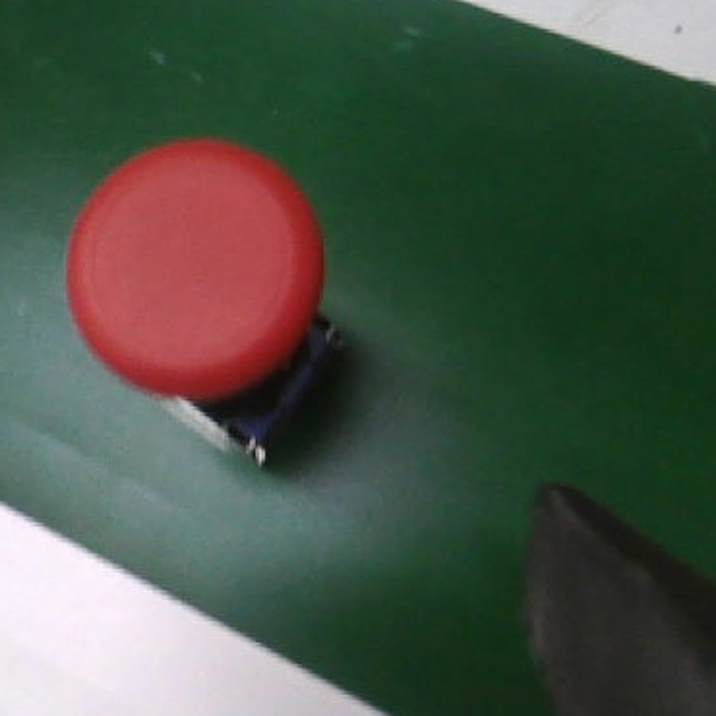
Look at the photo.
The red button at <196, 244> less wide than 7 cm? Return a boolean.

true

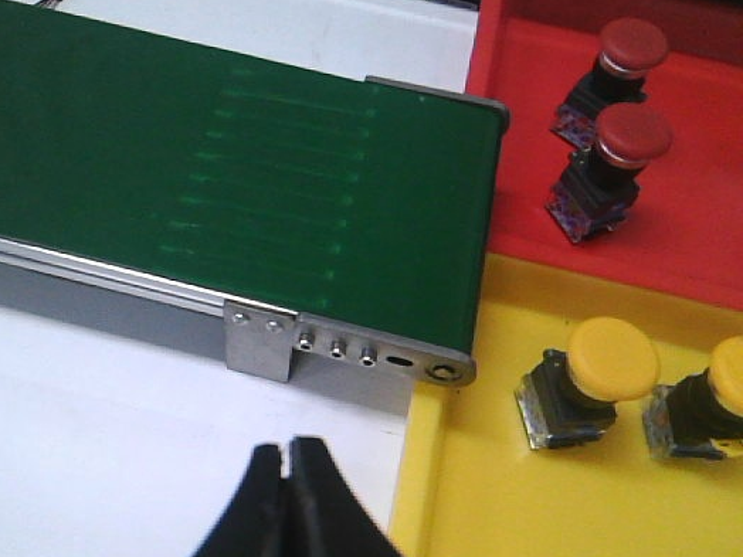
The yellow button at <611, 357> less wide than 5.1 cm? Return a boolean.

true

